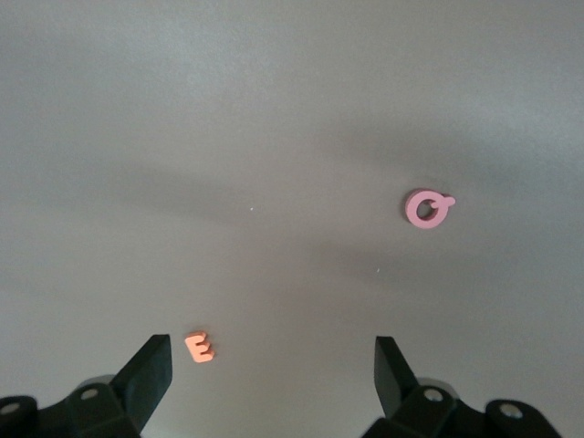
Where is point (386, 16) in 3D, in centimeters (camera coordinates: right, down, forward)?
(6.7, -15.1, 25.7)

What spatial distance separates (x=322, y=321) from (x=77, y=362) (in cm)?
28.2

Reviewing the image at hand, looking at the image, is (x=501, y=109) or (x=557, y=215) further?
(x=557, y=215)

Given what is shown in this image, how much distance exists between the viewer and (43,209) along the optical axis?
33.4 cm

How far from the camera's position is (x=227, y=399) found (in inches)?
15.33

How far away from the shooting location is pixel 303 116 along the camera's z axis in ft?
0.94

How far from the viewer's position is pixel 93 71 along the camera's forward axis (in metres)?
0.29

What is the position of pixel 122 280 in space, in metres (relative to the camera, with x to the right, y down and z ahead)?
(-0.172, 0.058, 0.352)

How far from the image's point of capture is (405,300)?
330 millimetres

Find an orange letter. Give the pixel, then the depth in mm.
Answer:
(198,347), 361 mm

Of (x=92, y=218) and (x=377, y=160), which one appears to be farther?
(x=92, y=218)

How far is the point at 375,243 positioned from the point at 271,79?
16.3 cm

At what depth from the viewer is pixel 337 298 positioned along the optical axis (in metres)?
0.34

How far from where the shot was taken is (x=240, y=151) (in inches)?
11.77

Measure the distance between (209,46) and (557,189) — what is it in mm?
302

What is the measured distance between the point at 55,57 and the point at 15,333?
29.7cm

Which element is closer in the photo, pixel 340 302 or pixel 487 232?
pixel 487 232

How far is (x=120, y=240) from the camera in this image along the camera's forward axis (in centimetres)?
33.7
